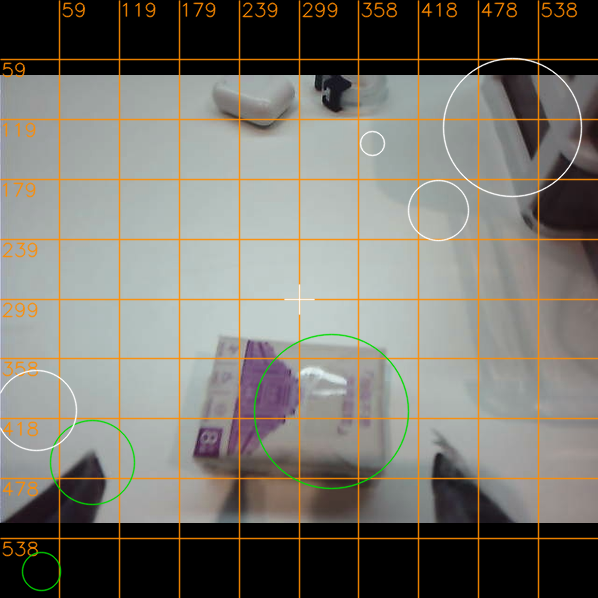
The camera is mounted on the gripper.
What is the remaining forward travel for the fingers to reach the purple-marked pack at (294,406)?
6.4 centimeters.
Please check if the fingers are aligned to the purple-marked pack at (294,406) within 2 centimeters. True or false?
False.
